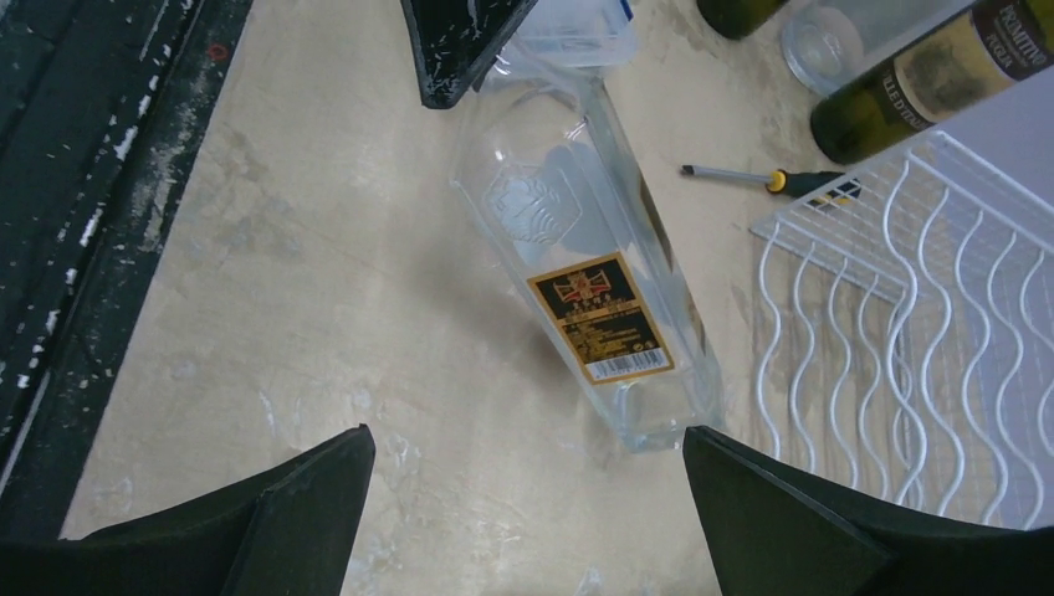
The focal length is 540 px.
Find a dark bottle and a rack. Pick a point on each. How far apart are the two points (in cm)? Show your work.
Dark bottle: pixel (982, 52), depth ≈ 40.8 cm
Rack: pixel (884, 406), depth ≈ 46.4 cm
Difference across the image ≈ 28.4 cm
Depth difference = 46.4 - 40.8 = 5.6 cm
Total distance = √(difference across the image² + depth difference²) = √(28.4² + 5.6²) = 28.9 cm
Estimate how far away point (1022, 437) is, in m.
0.52
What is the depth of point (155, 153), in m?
0.27
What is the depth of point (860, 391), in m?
0.45
